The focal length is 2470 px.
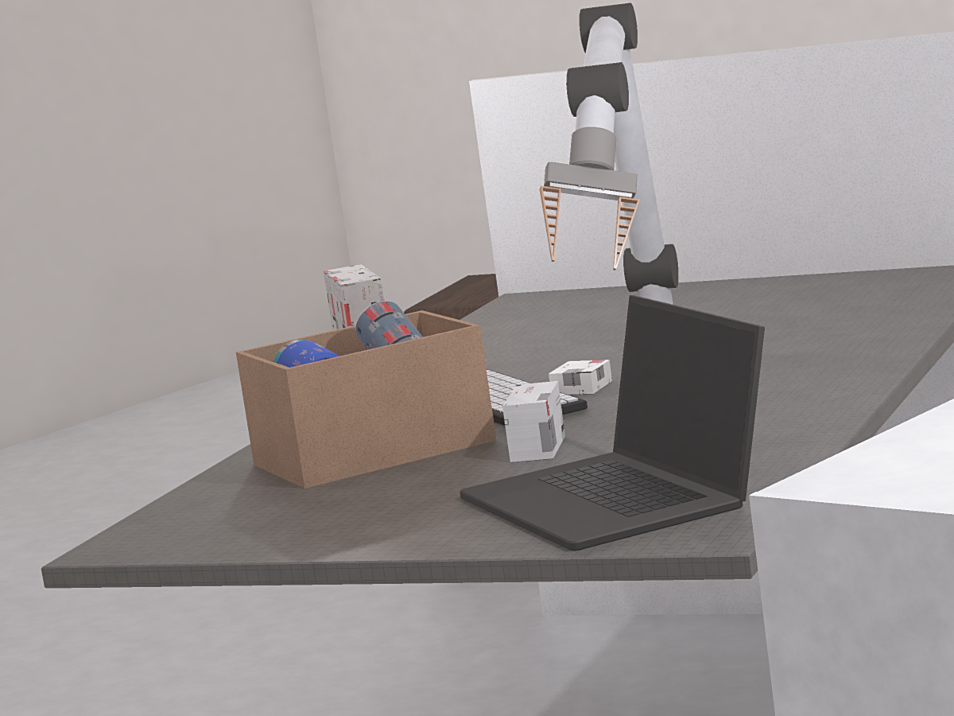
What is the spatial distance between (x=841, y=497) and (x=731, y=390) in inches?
17.93

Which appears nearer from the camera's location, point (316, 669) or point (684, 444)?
point (684, 444)

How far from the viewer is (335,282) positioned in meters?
3.812

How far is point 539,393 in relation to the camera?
343.4 cm

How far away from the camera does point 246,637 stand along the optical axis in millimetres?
4960

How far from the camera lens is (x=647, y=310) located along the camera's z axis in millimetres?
3269

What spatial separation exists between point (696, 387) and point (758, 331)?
0.538ft

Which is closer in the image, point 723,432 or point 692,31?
point 723,432

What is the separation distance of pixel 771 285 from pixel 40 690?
5.349 ft

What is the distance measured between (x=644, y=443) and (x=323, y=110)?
4.785 metres

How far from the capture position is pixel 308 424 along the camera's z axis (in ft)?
11.212

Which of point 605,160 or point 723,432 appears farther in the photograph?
point 605,160

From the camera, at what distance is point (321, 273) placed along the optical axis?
792.4cm

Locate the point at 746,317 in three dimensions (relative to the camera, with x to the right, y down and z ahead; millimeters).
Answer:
(454, -69, 4167)

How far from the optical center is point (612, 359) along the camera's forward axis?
3.977 m

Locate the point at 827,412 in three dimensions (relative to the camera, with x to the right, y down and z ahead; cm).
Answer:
(48.9, 7.6, 344.0)

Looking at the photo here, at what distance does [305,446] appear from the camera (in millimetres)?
3420
